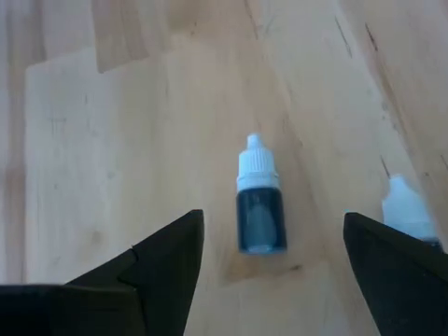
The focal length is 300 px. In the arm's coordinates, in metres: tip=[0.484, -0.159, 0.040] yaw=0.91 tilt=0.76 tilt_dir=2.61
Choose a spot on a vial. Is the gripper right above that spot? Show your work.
Vial: pixel (259, 205)
Spot straight below the gripper: (275, 223)
Error right in the image: about -0.006 m
Error up in the image: about 0.007 m
Image right, in the arm's axes = (cos(yaw), sin(yaw)) = (cos(0.91), sin(0.91)) = (0.614, 0.790)
Image up, in the arm's axes = (-sin(yaw), cos(yaw)) = (-0.790, 0.614)
Move = error right * image right + error up * image up = -0.006 * (0.614, 0.790) + 0.007 * (-0.790, 0.614) = (-0.009, 0.000) m
Target = tip + move = (0.484, -0.159) + (-0.009, 0.000) = (0.475, -0.159) m
Distance to move = sqrt((-0.009)^2 + 0.000^2) = 0.009 m
Lined up (within 0.02 m)? 0.009 < 0.02, so yes
